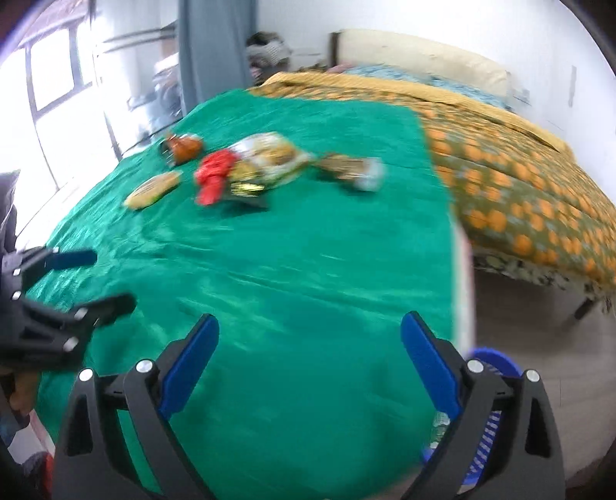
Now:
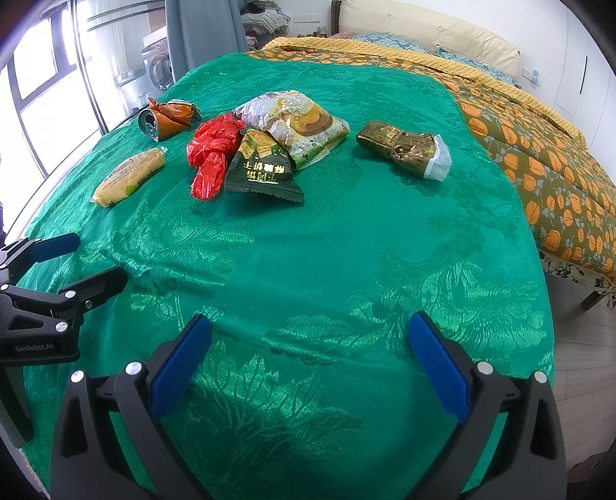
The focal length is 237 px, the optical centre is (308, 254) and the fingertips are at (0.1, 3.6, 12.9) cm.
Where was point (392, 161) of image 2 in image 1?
[341, 180]
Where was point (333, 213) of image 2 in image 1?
[288, 214]
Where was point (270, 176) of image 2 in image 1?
[251, 192]
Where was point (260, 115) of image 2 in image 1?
[247, 152]
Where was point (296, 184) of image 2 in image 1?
[268, 197]
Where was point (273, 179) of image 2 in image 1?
[253, 194]
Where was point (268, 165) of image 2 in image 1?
[250, 185]
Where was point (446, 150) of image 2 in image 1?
[375, 168]
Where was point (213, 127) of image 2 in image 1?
[215, 159]
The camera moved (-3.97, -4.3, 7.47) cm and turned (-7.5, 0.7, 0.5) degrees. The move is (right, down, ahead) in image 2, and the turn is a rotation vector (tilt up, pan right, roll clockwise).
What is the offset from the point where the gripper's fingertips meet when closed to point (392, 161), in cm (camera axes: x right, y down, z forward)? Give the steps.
Same point in image 1: (341, 180)
Lens distortion: too large to triangulate
Estimated depth ≈ 19.0 cm
Right of the camera ≈ 7.5 cm
Down from the camera ≈ -8.2 cm
Offset = (right, down, depth) - fingertips = (7.5, -8.2, 19.0) - (0.1, 3.6, 12.9) = (7.4, -11.8, 6.1) cm
Is that point where the fingertips would close? no
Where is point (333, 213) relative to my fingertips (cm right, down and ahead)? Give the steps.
Same point in image 1: (288, 214)
Lens distortion: small
Without the rotation = (288, 214) rotated by (7.5, -0.7, -0.5) degrees = (284, 181)
Disparity in x = 284 - 333 = -49 px
Pixels from centre = 284 - 308 = -24 px
Depth = (focal length * move right - pixels from centre * move ahead) / disparity = (237 * (-3.97) - (-24) * 7.47) / (-49) = (-940.89 - (-179.28)) / (-49) = -761.61 / (-49) = 15.5 cm
Right of the camera = (x - centre x) * depth / focal length = (333 - 308) * 15.5 / 237 = 1.6 cm
Down from the camera = (y - centre y) * depth / focal length = (213 - 254) * 15.5 / 237 = -2.7 cm
Offset = (right, down, depth) - fingertips = (1.6, -2.7, 15.5) - (0.1, 3.6, 12.9) = (1.5, -6.3, 2.6) cm
Is that point where the fingertips would close? no
